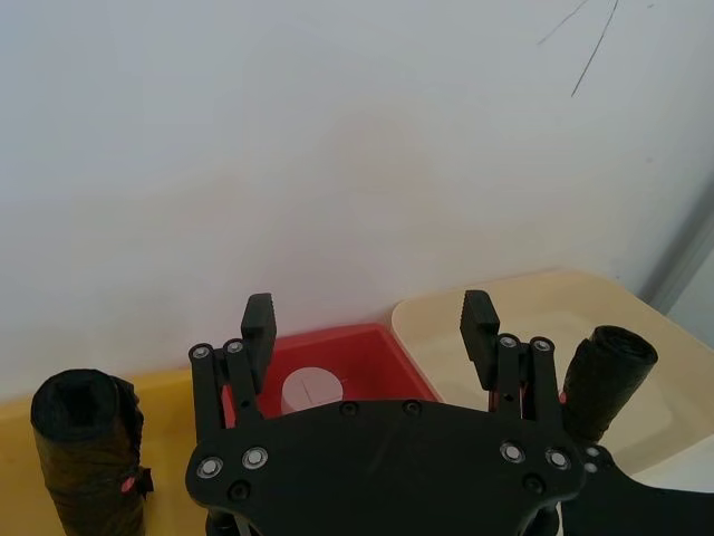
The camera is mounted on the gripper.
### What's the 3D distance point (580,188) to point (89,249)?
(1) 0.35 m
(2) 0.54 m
2

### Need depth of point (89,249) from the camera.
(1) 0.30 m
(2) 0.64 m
1

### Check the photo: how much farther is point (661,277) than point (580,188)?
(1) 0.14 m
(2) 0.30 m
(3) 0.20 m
2

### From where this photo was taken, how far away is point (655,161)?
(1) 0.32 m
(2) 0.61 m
2

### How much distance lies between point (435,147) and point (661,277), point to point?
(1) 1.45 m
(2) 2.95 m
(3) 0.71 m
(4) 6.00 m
3

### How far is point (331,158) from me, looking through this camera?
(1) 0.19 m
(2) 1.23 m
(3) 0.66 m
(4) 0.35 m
4

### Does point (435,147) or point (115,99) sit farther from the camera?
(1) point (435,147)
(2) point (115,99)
1

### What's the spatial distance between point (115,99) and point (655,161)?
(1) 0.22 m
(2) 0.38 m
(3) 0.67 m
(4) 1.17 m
3

